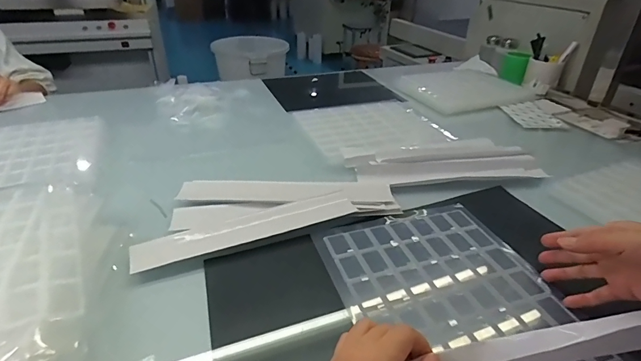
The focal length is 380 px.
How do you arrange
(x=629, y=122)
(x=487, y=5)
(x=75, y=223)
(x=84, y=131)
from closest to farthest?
(x=75, y=223) → (x=84, y=131) → (x=629, y=122) → (x=487, y=5)

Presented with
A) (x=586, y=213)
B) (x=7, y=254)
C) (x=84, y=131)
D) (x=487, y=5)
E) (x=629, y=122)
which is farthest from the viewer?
(x=487, y=5)

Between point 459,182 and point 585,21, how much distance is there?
782 millimetres

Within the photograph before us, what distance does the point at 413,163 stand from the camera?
0.66m

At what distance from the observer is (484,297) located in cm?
44.1

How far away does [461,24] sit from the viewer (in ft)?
6.15

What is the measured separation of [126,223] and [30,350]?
0.23 metres

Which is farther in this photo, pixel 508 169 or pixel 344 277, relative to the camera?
pixel 508 169

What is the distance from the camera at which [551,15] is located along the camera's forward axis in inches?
47.61

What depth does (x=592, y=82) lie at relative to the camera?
1172 mm

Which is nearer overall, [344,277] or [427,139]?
[344,277]

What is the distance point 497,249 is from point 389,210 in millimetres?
152

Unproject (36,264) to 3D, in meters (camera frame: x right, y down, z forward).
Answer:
(-0.286, 0.085, 0.382)

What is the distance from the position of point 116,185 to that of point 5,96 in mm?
542

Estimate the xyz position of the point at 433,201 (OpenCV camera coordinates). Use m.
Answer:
(0.184, 0.035, 0.620)

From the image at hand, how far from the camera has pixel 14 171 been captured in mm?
617

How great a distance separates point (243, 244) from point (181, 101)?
533mm

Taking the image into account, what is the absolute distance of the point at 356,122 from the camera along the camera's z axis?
2.708 ft

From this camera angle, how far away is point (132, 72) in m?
2.21

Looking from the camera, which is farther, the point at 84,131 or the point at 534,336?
the point at 84,131

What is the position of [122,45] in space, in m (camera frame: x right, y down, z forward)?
(-1.074, -0.735, 2.063)

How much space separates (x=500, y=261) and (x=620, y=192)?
0.939 ft

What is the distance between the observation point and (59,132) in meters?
0.75
